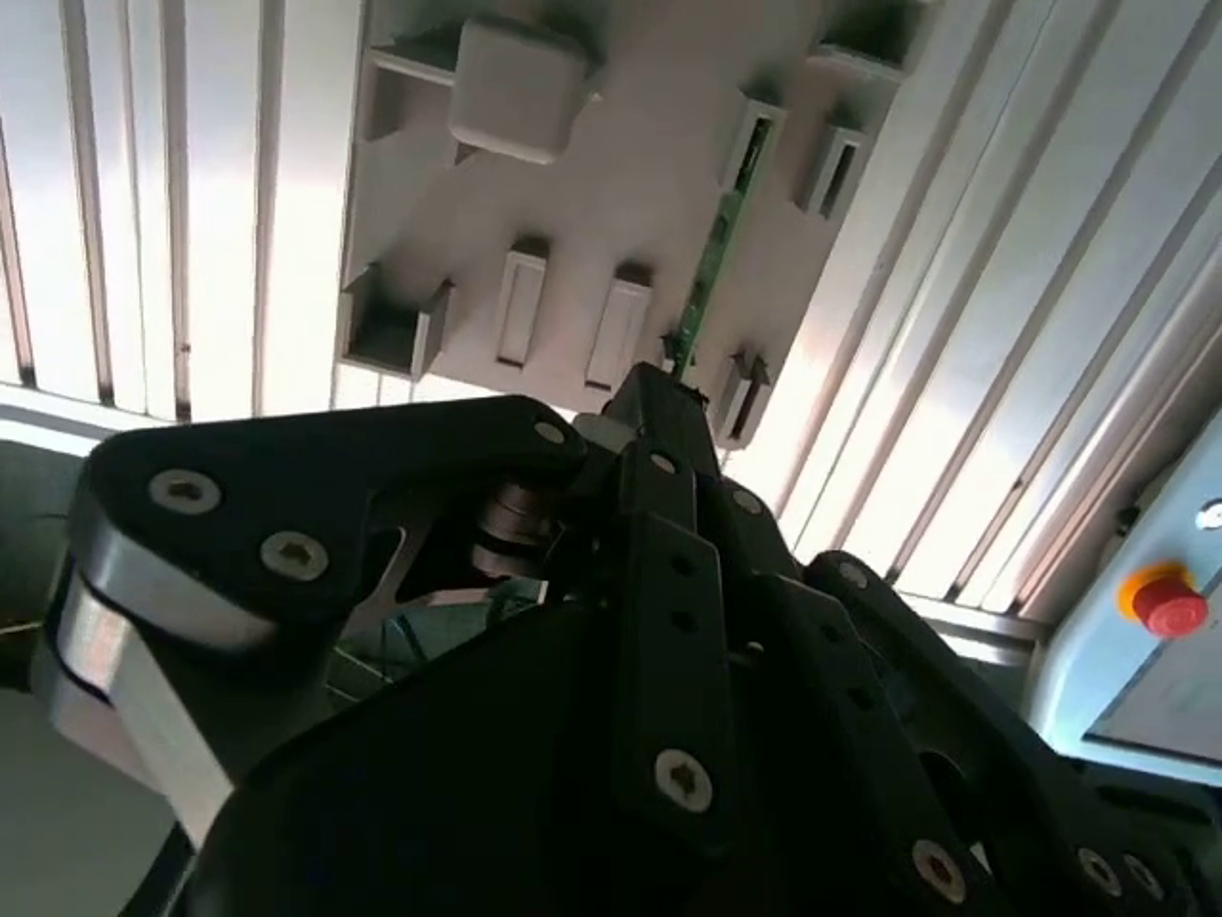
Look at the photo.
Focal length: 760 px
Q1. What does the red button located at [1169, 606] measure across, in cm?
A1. 3 cm

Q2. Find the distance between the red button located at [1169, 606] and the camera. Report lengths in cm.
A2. 36 cm

